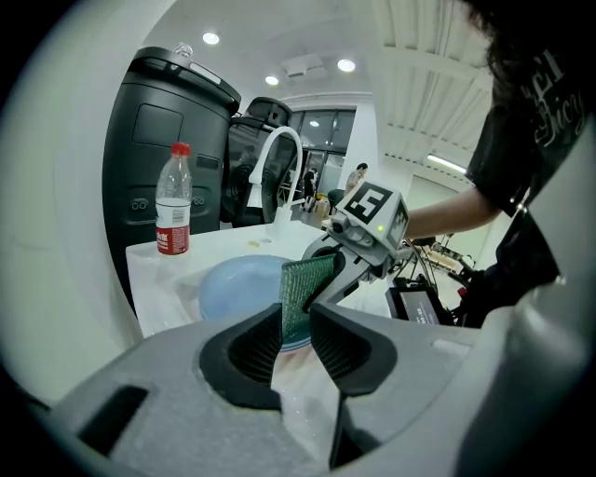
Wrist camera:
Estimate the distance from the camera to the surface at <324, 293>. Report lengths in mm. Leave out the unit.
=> 169
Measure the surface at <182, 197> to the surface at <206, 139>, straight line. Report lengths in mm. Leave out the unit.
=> 429
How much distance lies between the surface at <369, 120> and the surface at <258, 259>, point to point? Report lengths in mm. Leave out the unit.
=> 6134
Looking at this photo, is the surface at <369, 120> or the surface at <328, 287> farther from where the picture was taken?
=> surface at <369, 120>
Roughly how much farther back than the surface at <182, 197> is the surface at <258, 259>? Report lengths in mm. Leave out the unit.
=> 156
